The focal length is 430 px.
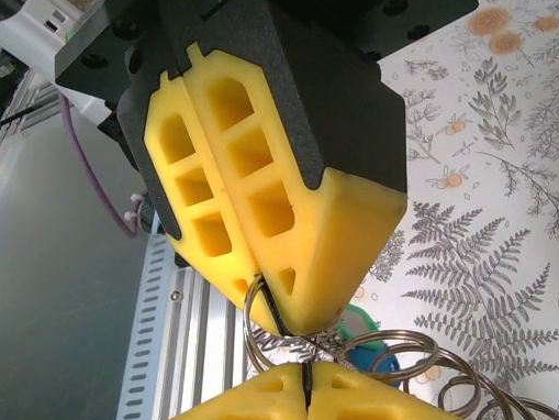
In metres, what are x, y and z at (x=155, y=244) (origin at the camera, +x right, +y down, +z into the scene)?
(-0.136, 0.038, 0.478)

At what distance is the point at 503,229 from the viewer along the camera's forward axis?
0.308m

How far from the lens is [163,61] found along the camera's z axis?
0.099 metres

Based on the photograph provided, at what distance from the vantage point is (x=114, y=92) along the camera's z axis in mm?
132

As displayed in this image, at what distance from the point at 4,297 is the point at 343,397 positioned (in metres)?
0.612

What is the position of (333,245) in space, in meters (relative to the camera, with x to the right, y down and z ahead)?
(0.011, 0.007, 0.087)

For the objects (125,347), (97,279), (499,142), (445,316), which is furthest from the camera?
(97,279)

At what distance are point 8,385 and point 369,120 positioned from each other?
1.727 ft

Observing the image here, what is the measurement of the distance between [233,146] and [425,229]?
0.278m

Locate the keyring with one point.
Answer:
(249, 339)

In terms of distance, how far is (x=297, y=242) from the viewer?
0.285 ft

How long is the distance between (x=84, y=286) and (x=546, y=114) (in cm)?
49.7

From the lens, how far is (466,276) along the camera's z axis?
30.3 cm

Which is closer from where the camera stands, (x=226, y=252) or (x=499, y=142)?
(x=226, y=252)

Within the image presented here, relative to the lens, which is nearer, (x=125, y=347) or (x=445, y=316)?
(x=445, y=316)

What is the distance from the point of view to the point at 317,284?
89 mm

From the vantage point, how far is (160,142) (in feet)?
0.337

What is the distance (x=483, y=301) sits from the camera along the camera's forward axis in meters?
0.288
